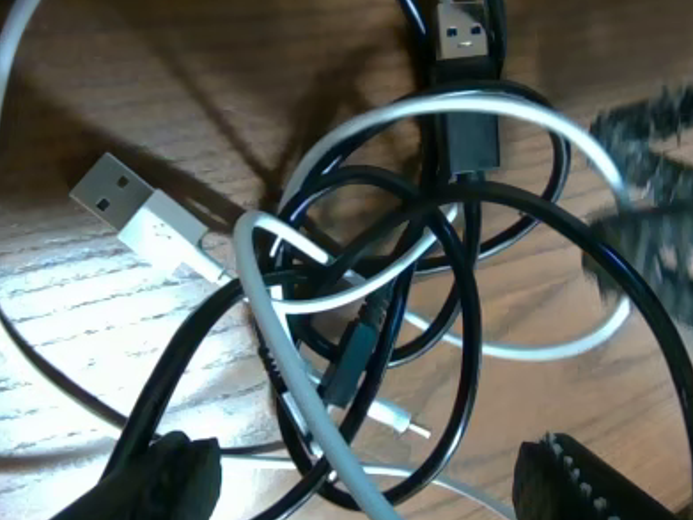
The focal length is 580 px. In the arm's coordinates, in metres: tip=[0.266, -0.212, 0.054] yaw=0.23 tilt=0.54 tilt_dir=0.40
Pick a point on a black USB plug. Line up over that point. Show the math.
Black USB plug: at (465, 64)
Going straight down, the gripper lands at: (235, 314)
Error right in the picture: about 0.061 m
Error up in the picture: about 0.061 m
Picture right, in the arm's axes = (cos(yaw), sin(yaw)) = (cos(0.23), sin(0.23)) = (0.974, 0.228)
Picture up, in the arm's axes = (-sin(yaw), cos(yaw)) = (-0.228, 0.974)
Move = error right * picture right + error up * picture up = 0.061 * (0.974, 0.228) + 0.061 * (-0.228, 0.974) = (0.046, 0.073) m
Target = tip + move = (0.266, -0.212) + (0.046, 0.073) = (0.312, -0.139) m
Distance to move = sqrt(0.046^2 + 0.073^2) = 0.086 m
Lined up already (within 0.02 m)? 0.086 >= 0.02, so no
